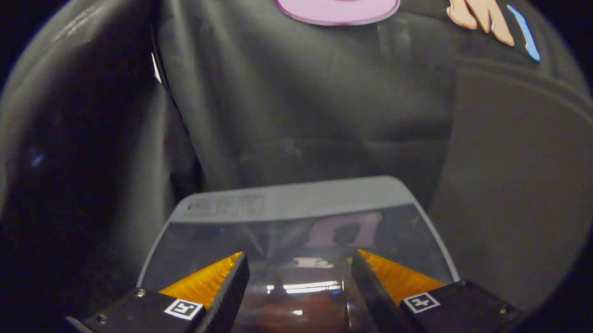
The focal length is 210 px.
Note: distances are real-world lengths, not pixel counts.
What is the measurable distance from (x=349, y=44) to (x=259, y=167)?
0.879 ft

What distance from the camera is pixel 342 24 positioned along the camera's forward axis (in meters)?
0.224

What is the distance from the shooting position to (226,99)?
29.3 centimetres

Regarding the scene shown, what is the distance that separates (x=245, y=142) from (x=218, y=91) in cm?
10.3

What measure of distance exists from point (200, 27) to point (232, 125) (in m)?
0.196

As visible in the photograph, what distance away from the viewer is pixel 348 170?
1.171ft

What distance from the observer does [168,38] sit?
0.718 ft

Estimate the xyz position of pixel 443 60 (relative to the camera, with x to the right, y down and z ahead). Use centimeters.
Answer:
(22.8, -19.5, 22.7)

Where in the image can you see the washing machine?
[297, 196]

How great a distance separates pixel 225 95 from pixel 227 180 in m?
0.168

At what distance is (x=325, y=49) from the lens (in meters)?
0.254

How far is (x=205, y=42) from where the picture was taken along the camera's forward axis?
0.240 meters

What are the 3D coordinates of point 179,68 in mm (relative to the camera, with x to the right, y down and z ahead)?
(-182, -176, 256)

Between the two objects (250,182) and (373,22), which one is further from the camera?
(250,182)

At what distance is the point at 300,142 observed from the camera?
33.3cm

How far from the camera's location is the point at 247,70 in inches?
10.76

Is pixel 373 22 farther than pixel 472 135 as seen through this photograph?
No
